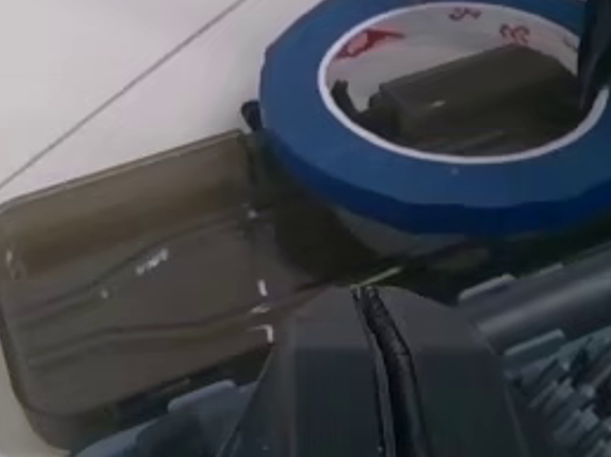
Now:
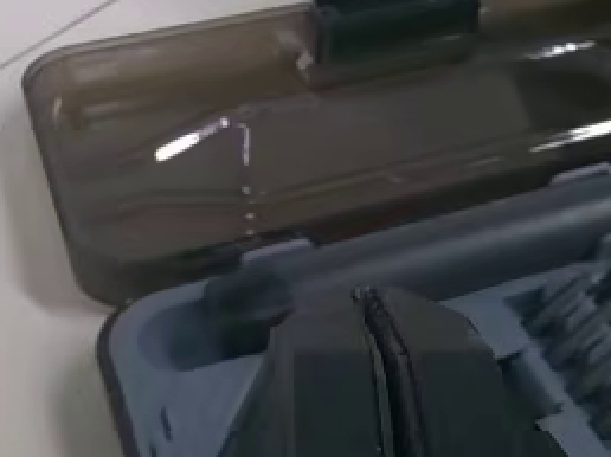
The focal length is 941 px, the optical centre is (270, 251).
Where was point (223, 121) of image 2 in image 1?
[164, 253]
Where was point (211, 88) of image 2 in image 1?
[152, 223]
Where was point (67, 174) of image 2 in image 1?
[19, 324]
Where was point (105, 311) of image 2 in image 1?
out of view
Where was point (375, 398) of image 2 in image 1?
on the gripper
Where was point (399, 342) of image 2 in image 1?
on the gripper
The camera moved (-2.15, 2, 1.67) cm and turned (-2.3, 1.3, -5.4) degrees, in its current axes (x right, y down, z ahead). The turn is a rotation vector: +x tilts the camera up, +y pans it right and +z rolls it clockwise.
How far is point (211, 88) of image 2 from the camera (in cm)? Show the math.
Same point in image 1: (152, 223)
Lens distortion: small
Corrected for the turn = (152, 223) rotated by (2.3, -1.3, 5.4) degrees = (135, 173)
Shift in y = 173 - 88 = 85 px
Pixels from centre = 173 - 251 = -78 px
Depth = (focal length * move down - pixels from centre * move ahead) / shift = (941 * 2 - (-78) * 1.67) / 85 = (1882 - (-130.26)) / 85 = 2012.26 / 85 = 23.7 cm
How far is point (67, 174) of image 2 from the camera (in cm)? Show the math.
Same point in image 1: (19, 324)
Lens distortion: small
Corrected for the turn = (19, 324) rotated by (2.3, -1.3, 5.4) degrees = (-8, 261)
Shift in y = 261 - 174 = 87 px
Pixels from centre = 261 - 251 = 10 px
Depth = (focal length * move down - pixels from centre * move ahead) / shift = (941 * 2 - 10 * 1.67) / 87 = (1882 - 16.7) / 87 = 1865.3 / 87 = 21.4 cm
